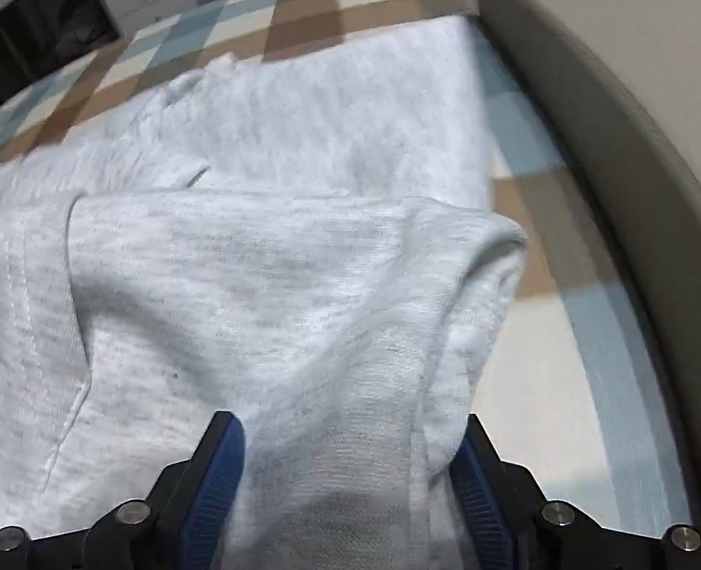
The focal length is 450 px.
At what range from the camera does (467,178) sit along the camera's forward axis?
0.171m

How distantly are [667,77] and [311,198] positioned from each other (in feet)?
0.451

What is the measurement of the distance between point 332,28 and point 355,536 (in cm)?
34.0

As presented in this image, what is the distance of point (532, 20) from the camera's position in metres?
0.171

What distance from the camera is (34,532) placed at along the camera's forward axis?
4.15 inches

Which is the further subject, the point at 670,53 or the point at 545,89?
the point at 545,89

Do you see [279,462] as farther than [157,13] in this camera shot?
No

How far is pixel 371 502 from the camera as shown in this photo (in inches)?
3.47

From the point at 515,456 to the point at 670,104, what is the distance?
12.2 centimetres

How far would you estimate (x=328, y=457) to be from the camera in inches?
3.74

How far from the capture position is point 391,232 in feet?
0.461

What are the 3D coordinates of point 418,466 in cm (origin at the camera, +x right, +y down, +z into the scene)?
(1.5, 4.1, 9.5)

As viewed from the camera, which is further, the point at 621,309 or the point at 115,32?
the point at 115,32

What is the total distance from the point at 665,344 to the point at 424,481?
8.9 centimetres

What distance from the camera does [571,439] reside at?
114mm

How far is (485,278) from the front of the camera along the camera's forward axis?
0.137 m

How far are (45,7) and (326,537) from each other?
2.284m

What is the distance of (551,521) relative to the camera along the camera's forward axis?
0.226ft

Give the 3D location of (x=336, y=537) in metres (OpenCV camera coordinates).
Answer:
(-0.003, 0.053, 0.085)

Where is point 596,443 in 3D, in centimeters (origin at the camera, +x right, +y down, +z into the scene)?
(7.1, 4.5, 11.2)

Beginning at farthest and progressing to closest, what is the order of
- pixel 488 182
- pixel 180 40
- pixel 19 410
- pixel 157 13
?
pixel 157 13 → pixel 180 40 → pixel 488 182 → pixel 19 410

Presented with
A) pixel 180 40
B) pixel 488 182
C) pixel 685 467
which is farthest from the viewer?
pixel 180 40

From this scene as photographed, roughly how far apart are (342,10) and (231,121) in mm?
196
